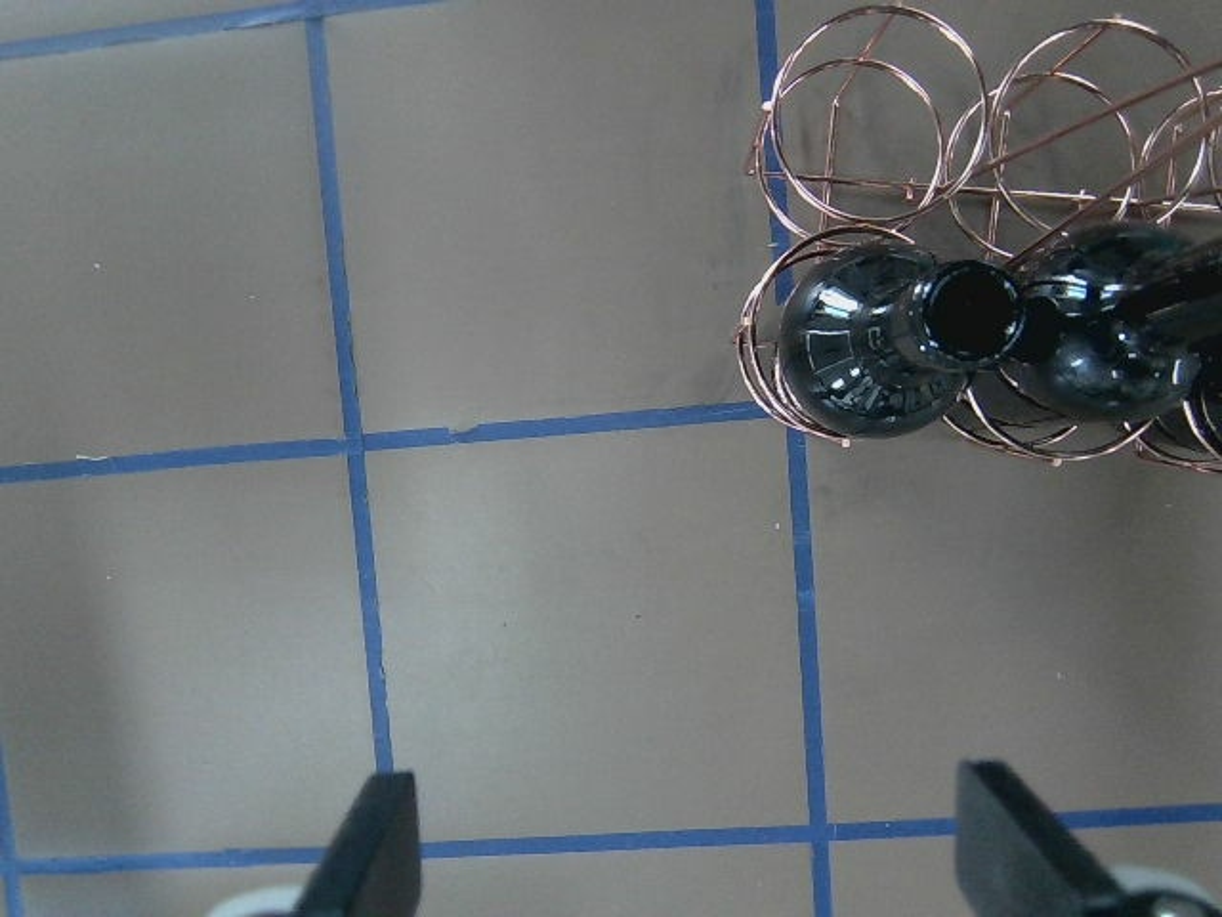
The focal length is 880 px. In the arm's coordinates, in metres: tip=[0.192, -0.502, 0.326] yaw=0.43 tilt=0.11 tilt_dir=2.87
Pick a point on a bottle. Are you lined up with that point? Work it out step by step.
Bottle: at (888, 329)
Going straight down, the gripper lands at: (687, 549)
Error right in the picture ≈ 0.063 m
Error up in the picture ≈ 0.096 m
Picture right, in the arm's axes = (cos(yaw), sin(yaw)) = (cos(0.43), sin(0.43)) = (0.909, 0.417)
Picture up, in the arm's axes = (-sin(yaw), cos(yaw)) = (-0.417, 0.909)
Move = error right × picture right + error up × picture up = 0.063 × (0.909, 0.417) + 0.096 × (-0.417, 0.909) = (0.017, 0.114) m
New position = tip + move = (0.192, -0.502) + (0.017, 0.114) = (0.209, -0.388) m
Distance to move = √(0.017² + 0.114²) = 0.115 m
Lined up (within 0.02 m)? 0.115 ≥ 0.02, so no
